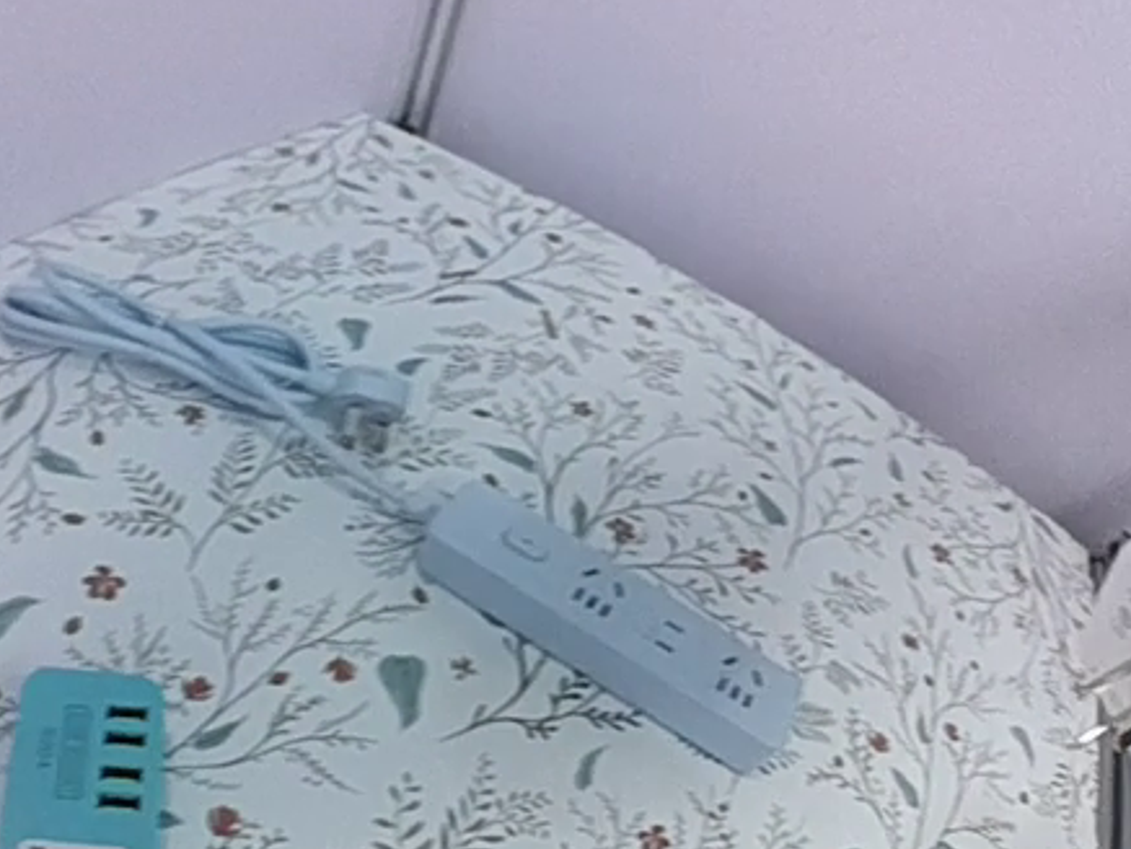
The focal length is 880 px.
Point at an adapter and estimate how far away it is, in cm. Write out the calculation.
Position in the image: (671, 661)
Edge pixels: (435, 515), (784, 734)
Span in pixels = √((784 - 435)² + (734 - 515)²) = 412 px
Actual span ≈ 17.0 cm
Depth = focal length × actual span / span in pixels = 880 × 17.0 / 412 = 36.3 cm
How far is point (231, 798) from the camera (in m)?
0.29
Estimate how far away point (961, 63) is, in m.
0.49
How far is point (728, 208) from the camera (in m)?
0.66
